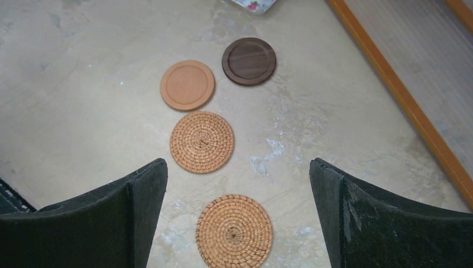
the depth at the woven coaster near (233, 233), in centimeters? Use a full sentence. The z-distance from the camera to the woven coaster near (233, 233) is 33.9 centimeters.
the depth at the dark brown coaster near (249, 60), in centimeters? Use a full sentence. The z-distance from the camera to the dark brown coaster near (249, 60) is 40.2 centimeters.
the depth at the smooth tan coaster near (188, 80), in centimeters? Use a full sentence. The z-distance from the camera to the smooth tan coaster near (188, 80) is 39.8 centimeters.
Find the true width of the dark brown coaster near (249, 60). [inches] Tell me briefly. The dark brown coaster near (249, 60) is roughly 3.5 inches across.
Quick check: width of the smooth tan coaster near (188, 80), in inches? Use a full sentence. The breadth of the smooth tan coaster near (188, 80) is about 3.5 inches.
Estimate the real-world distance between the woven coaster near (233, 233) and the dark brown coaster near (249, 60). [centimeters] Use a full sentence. The vector from the woven coaster near (233, 233) to the dark brown coaster near (249, 60) has a length of 27.1 centimeters.
